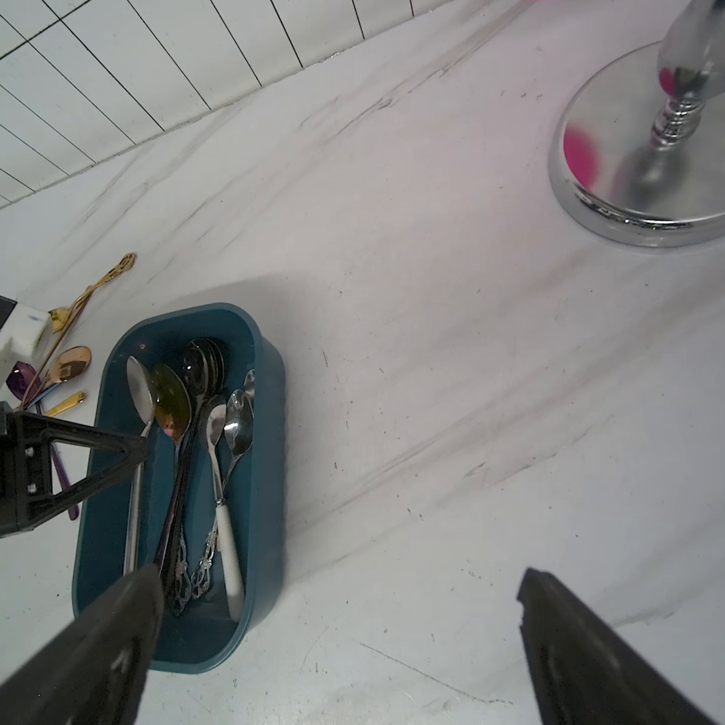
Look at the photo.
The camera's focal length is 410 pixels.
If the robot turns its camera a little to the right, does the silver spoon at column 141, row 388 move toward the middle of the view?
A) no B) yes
A
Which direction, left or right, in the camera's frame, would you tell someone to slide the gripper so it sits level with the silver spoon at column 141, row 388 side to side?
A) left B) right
A
